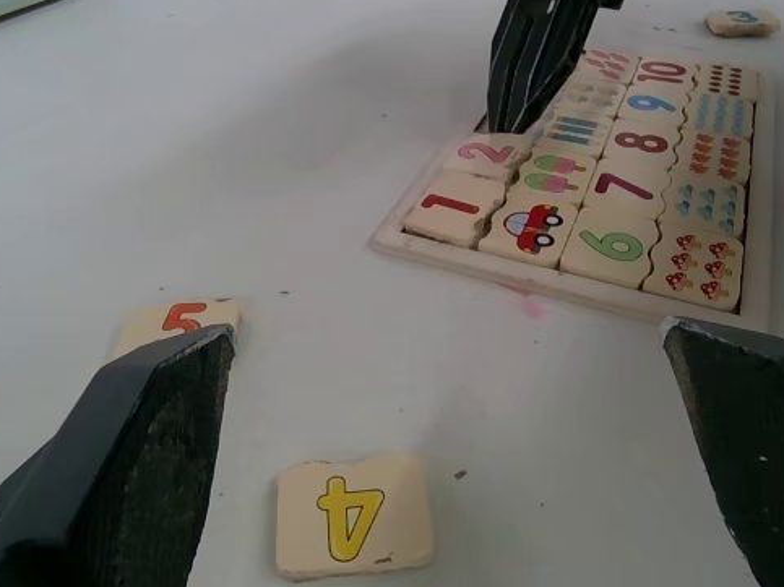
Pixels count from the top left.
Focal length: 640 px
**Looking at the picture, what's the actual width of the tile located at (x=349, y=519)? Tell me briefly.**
That'd be about 3.5 cm.

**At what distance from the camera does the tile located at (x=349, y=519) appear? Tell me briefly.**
It's roughly 14.4 cm from the lens.

